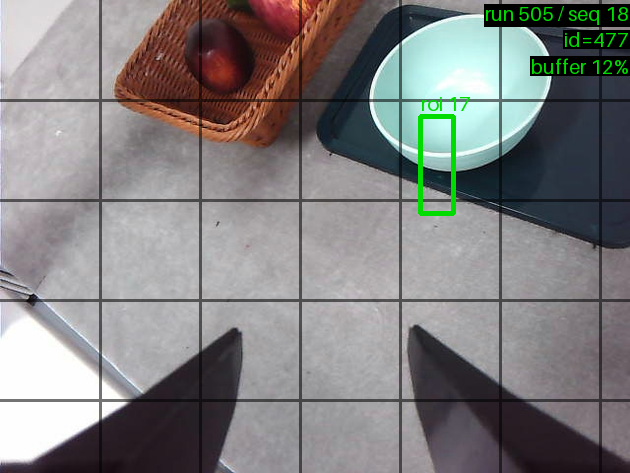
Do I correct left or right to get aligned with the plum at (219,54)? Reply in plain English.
Left for the plum at (219,54).
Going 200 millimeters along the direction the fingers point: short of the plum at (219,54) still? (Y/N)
Y
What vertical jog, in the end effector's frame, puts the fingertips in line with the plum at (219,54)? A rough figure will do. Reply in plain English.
Around 79 millimeters up, I think.
